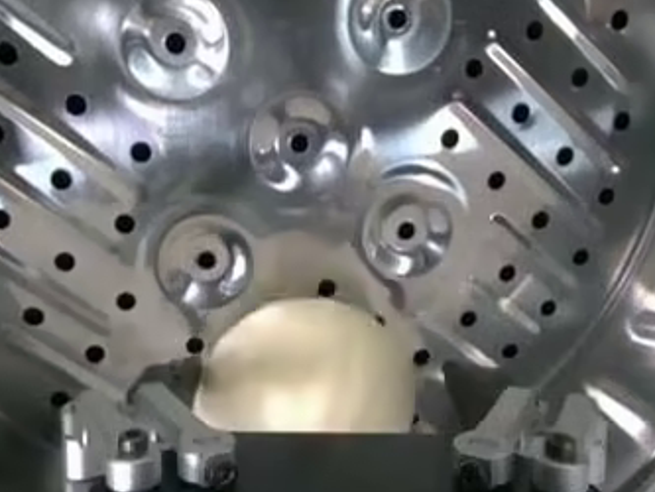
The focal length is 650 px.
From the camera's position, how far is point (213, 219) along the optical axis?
220mm

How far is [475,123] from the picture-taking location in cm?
22.7

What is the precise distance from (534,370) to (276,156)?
13.3 cm

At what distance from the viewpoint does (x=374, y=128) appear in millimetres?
223

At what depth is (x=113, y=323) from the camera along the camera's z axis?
225mm

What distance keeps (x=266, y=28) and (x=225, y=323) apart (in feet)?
0.337

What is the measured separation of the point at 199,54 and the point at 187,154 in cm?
3.2

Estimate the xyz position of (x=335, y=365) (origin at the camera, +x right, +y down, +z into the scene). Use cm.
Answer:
(0.3, 4.4, 24.3)

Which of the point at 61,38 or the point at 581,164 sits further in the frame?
the point at 581,164

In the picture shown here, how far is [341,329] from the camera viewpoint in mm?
237

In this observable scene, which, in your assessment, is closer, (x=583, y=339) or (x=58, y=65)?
(x=58, y=65)

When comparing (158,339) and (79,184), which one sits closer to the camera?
(79,184)

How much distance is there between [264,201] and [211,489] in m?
0.103

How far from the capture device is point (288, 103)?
21.3 cm

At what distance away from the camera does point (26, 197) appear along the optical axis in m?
0.204

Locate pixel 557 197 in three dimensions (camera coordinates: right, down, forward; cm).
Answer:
(8.4, -1.8, 24.1)

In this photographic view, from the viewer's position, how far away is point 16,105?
0.638ft
